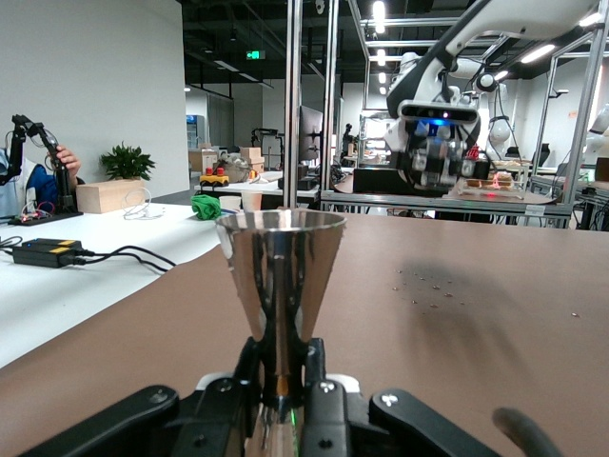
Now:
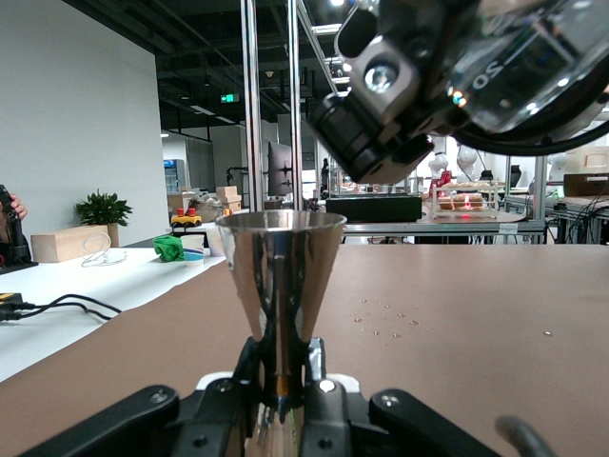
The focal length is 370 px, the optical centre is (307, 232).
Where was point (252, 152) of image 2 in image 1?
[290, 118]
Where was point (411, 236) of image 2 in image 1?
[432, 211]
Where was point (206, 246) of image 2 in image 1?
[241, 207]
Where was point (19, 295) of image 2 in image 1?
[79, 243]
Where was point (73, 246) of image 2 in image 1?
[115, 198]
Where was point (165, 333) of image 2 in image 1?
[219, 287]
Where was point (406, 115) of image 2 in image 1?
moved
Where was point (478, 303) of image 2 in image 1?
[508, 282]
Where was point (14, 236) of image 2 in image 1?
[61, 186]
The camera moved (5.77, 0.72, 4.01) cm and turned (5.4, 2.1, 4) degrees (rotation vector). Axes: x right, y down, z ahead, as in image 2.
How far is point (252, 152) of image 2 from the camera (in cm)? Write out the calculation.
In image 1: (290, 118)
Lens distortion: small
Without the rotation = (290, 118) rotated by (-5.4, -2.1, -4) degrees = (270, 157)
Parallax in x = 270 - 252 = 18 px
Pixels from centre = 270 - 307 = -37 px
Depth = (focal length * move right - pixels from centre * move ahead) / parallax = (370 * 5.77 - (-37) * 4.01) / 18 = (2134.9 - (-148.37)) / 18 = 2283.27 / 18 = 126.8 cm
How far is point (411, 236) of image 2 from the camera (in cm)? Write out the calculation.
In image 1: (432, 211)
Lens distortion: small
Without the rotation = (432, 211) rotated by (-5.4, -2.1, -4) degrees = (416, 238)
Parallax in x = 416 - 411 = 5 px, too small to triangulate
Depth: about 182.9 cm
